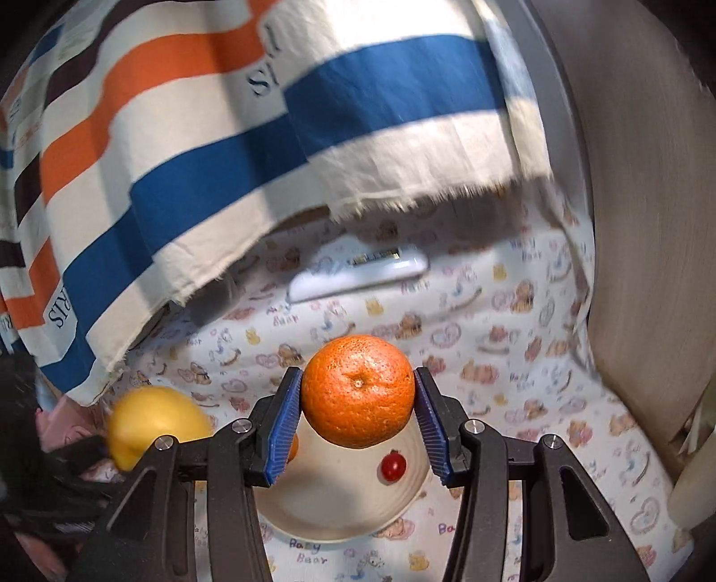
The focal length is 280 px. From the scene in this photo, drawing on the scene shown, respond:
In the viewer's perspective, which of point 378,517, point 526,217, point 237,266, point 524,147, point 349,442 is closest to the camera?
point 349,442

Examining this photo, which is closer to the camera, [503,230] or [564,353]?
[503,230]

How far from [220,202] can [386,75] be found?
0.169 m

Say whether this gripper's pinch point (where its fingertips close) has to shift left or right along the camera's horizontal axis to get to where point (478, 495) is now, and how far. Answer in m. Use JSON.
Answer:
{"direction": "right", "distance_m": 0.027}

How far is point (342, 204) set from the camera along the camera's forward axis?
0.194 meters

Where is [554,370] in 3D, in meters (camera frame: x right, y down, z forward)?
(0.260, 0.090, 0.289)

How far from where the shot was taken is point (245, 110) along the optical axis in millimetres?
216

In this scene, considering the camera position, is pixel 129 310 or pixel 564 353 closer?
pixel 129 310

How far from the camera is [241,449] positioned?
0.223 ft

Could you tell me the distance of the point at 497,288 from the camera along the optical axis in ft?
0.841

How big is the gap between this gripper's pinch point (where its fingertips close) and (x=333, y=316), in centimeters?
14.0

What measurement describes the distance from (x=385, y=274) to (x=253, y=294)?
186 mm

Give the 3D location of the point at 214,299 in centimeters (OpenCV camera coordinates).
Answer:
(-17.7, -0.3, 30.5)

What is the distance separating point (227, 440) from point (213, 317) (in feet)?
0.910

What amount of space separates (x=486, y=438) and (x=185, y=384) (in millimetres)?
375

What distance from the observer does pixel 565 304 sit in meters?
0.268

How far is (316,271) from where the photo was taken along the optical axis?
26.9 centimetres

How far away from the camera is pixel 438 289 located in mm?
254

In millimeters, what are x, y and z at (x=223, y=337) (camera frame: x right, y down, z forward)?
(-151, 40, 282)

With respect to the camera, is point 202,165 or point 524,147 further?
point 202,165

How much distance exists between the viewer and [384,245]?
330 mm

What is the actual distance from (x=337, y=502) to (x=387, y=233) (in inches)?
12.22

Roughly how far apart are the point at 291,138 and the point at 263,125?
0.035m

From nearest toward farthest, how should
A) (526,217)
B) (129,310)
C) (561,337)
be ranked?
(129,310)
(526,217)
(561,337)

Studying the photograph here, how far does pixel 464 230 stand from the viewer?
279 mm

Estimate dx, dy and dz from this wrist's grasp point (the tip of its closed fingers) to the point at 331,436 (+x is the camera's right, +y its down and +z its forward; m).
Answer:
(-0.012, 0.017, -0.029)

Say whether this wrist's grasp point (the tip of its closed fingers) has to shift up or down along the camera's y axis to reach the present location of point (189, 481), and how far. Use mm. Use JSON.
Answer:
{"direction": "down", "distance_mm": 21}
